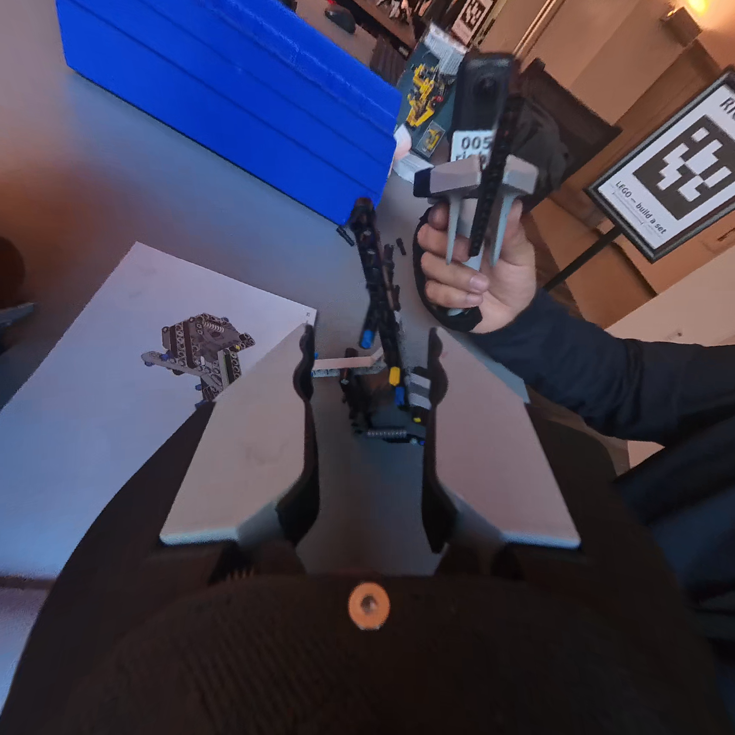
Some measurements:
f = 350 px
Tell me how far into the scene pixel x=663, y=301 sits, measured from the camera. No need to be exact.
Depth: 258cm.

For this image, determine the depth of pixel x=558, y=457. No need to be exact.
Roughly 8cm from the viewpoint.

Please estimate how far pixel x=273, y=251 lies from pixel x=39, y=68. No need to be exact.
It comes to 23cm.

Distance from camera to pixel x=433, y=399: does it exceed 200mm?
Nope.

